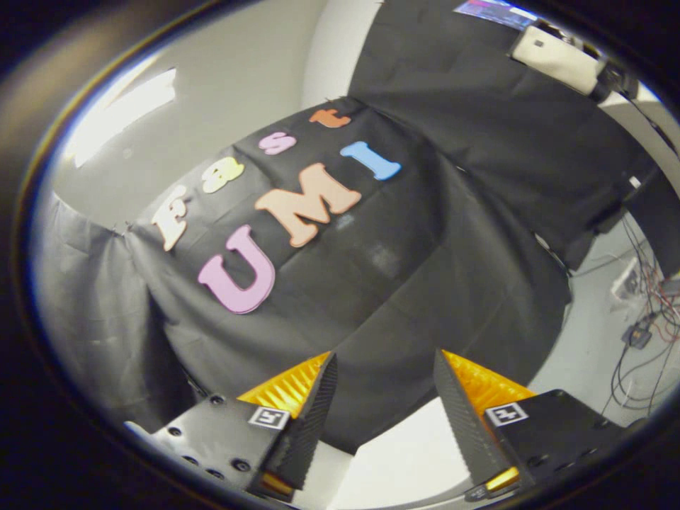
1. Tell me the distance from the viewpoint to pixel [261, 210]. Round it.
Pixel [261, 210] appears at a camera distance of 0.87 m.
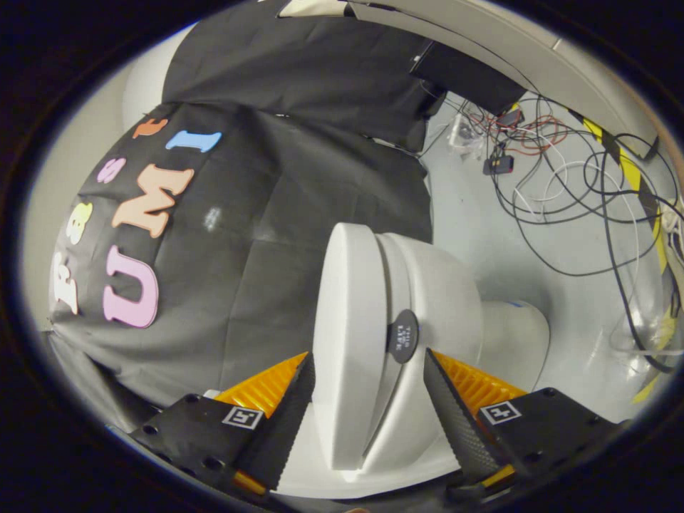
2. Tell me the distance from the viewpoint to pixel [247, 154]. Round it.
Pixel [247, 154] appears at a camera distance of 0.85 m.
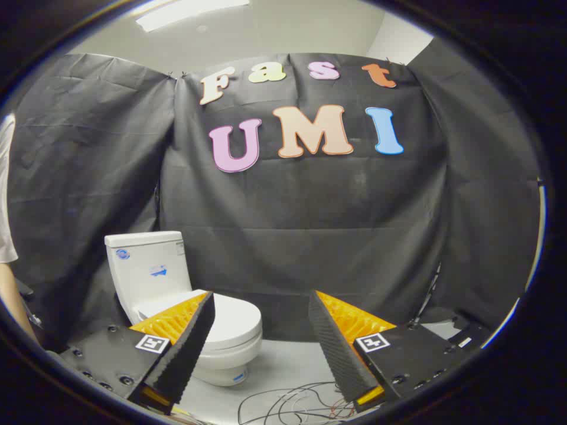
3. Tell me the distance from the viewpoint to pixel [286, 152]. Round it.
Pixel [286, 152] appears at a camera distance of 0.85 m.
